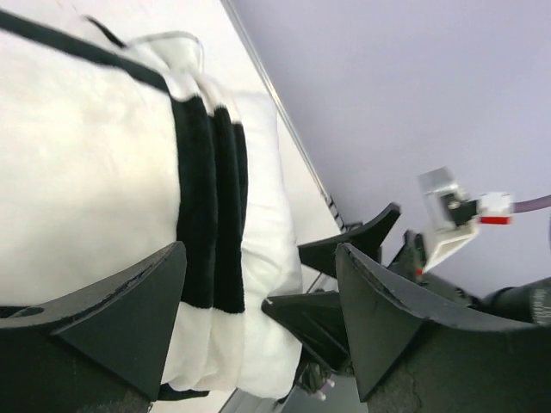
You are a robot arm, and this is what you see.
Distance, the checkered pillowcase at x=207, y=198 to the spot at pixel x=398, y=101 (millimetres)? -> Estimated: 460 millimetres.
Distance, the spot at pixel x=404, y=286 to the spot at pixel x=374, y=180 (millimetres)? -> Estimated: 606 millimetres.
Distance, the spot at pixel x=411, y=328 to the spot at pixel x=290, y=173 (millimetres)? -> Estimated: 575 millimetres.
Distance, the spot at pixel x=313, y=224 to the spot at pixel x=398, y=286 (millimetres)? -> Estimated: 564 millimetres.
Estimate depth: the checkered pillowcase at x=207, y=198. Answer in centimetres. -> Looks like 23.7 centimetres.
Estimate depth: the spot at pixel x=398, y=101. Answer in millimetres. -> That's 574 millimetres.
